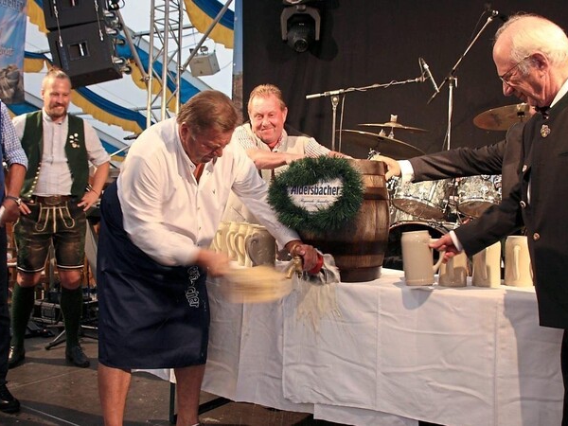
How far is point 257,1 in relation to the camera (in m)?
5.71

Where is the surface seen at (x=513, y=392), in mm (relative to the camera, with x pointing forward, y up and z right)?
(1893, -563, 720)

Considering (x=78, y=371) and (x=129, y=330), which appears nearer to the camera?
(x=129, y=330)

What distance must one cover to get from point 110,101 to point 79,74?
4.69 m

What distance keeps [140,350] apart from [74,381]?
172cm

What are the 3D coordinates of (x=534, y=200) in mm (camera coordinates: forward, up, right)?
(1727, 37, 717)

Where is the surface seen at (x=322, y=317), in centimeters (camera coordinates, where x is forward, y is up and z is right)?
(220, -38, 14)

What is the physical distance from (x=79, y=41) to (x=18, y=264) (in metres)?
2.56

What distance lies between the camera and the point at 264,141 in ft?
10.4

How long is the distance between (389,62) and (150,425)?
11.7ft

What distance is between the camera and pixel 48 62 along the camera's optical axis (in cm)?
825

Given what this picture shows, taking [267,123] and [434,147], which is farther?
[434,147]

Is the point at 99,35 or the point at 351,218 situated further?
the point at 99,35

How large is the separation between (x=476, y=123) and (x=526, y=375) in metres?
2.60

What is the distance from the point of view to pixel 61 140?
386cm

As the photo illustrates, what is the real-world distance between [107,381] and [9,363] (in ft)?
6.94

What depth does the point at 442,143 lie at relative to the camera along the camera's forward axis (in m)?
4.97

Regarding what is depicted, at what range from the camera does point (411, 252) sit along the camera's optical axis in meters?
2.08

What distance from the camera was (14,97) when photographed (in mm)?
6353

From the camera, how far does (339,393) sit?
2177 mm

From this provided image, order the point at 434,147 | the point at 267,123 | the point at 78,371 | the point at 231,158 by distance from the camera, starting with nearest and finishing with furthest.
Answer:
the point at 231,158 → the point at 267,123 → the point at 78,371 → the point at 434,147

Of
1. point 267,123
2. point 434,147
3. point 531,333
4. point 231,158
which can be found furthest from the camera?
point 434,147

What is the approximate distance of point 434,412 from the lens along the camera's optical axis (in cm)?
201
